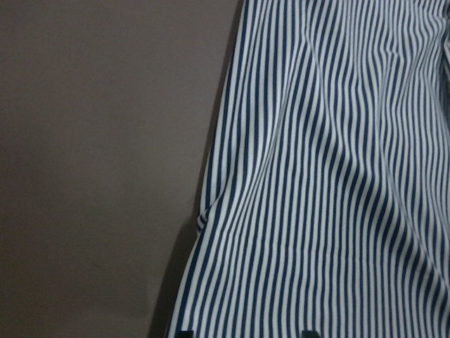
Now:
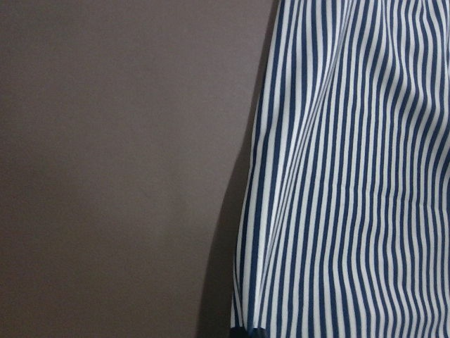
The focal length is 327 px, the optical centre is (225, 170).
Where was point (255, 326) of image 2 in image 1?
out of view
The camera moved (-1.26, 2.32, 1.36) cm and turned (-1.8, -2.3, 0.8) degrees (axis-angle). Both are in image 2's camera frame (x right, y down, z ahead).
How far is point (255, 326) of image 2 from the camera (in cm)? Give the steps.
In image 1: out of view, so can't triangulate
Depth ≈ 15.3 cm
